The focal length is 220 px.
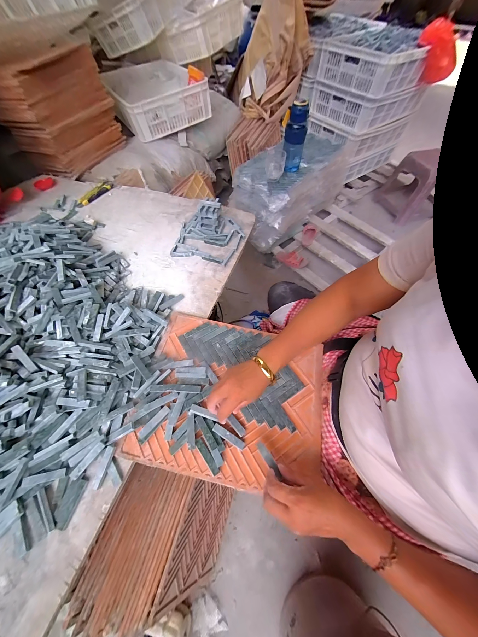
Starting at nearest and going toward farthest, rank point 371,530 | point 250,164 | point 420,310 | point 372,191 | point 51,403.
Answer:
1. point 420,310
2. point 371,530
3. point 51,403
4. point 250,164
5. point 372,191

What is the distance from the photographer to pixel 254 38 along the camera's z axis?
1.15 metres

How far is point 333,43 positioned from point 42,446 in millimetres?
1744

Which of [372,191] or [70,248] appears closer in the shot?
[70,248]

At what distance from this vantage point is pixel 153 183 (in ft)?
3.05

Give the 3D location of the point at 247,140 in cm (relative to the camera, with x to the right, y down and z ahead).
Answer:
(4.6, -98.4, 120.5)

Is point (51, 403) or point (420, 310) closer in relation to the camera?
point (420, 310)

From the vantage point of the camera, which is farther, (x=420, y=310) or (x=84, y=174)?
(x=84, y=174)

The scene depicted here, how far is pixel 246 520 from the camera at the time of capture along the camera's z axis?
670 mm

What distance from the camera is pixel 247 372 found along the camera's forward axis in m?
0.37

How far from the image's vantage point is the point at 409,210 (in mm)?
1162

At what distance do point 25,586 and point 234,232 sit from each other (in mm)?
748

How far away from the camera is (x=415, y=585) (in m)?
0.24

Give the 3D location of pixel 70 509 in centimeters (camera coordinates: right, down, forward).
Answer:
(-25.6, 29.1, 33.1)

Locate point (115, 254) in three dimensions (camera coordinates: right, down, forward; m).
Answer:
(-0.321, -0.167, 0.566)

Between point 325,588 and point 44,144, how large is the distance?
4.954ft

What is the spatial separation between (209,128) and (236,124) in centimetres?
22.6

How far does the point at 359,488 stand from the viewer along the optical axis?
34.5cm

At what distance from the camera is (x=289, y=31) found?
95.0 centimetres

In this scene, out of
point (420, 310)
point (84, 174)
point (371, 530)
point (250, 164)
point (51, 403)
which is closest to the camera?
point (420, 310)

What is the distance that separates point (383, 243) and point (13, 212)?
152.1cm

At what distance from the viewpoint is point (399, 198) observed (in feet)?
4.25

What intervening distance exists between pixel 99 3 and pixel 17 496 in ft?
5.73
